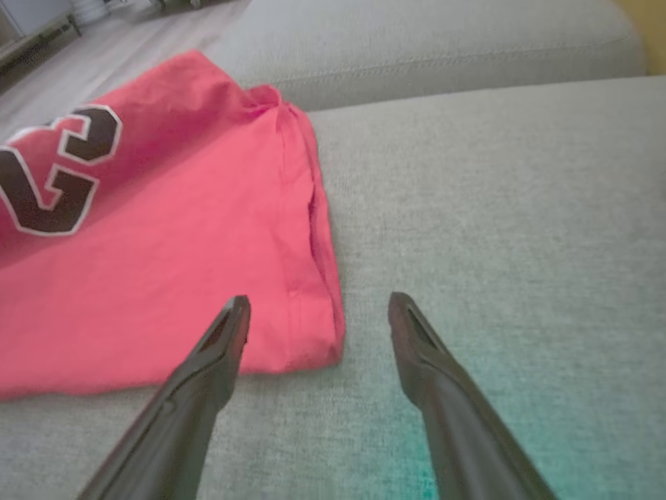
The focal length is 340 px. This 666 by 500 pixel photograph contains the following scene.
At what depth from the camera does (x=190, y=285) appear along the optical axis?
0.147 meters

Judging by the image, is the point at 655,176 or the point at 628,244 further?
the point at 655,176

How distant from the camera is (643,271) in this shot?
131mm

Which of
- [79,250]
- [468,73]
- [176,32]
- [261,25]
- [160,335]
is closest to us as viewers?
[160,335]

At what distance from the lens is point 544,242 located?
14.6cm

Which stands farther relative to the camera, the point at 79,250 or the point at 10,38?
the point at 10,38

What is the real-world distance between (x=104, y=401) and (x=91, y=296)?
54 mm

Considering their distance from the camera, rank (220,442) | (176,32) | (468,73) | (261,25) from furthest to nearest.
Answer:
(176,32) → (261,25) → (468,73) → (220,442)

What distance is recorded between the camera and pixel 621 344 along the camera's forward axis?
0.372 ft

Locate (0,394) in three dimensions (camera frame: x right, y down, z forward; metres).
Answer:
(-0.135, 0.058, 0.123)

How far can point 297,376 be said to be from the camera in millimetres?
118

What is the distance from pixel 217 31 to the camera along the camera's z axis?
1.755 metres

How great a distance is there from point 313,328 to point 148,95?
0.691ft

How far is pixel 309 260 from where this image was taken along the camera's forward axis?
0.140m

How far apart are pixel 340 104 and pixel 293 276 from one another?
33.3cm

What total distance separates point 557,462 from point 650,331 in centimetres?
5.9

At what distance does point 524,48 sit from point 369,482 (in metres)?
0.446

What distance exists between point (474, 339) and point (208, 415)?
0.091 metres

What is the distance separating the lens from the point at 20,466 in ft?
0.355

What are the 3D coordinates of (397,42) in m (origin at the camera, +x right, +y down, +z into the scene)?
(0.073, -0.235, 0.407)

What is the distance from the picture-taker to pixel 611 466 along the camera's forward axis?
0.300 feet

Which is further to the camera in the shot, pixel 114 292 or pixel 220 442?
pixel 114 292

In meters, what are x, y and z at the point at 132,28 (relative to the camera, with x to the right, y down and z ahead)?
(-1.278, -1.413, 2.168)
